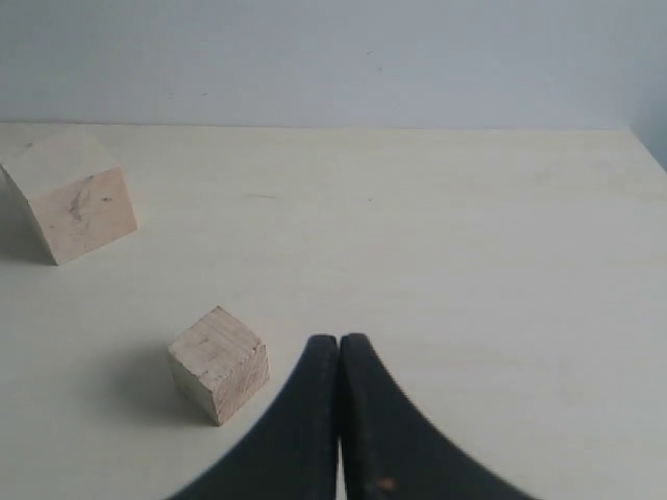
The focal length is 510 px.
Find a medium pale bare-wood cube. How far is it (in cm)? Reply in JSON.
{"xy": [219, 361], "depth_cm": 34.8}
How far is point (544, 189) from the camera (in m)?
0.584
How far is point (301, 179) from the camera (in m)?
0.579
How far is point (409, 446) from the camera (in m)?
0.073
